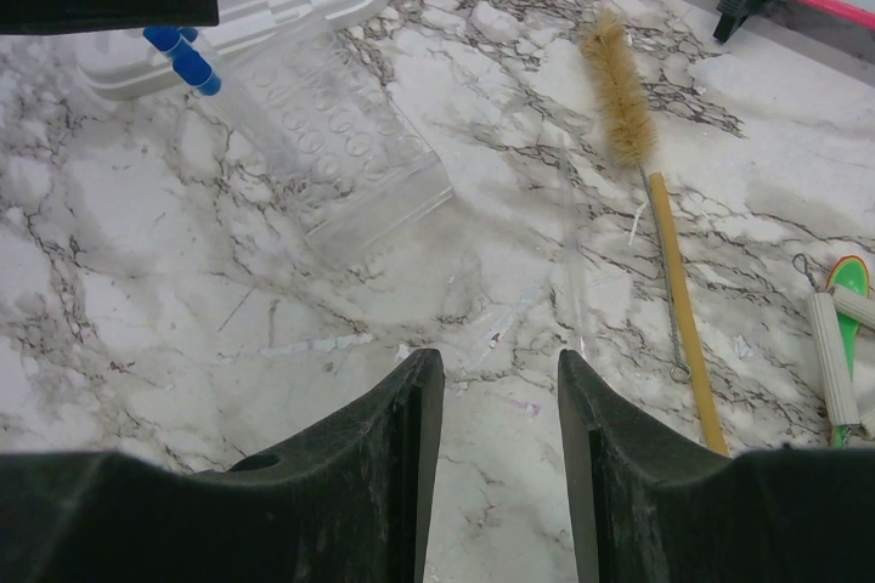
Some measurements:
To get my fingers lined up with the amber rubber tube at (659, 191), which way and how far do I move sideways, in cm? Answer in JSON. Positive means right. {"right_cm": 7.8}
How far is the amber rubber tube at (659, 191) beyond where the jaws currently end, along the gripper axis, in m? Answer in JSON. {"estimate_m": 0.130}
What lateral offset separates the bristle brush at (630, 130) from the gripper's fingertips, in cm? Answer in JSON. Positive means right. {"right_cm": 6.2}
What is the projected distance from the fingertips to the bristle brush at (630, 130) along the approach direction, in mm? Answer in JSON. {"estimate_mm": 149}
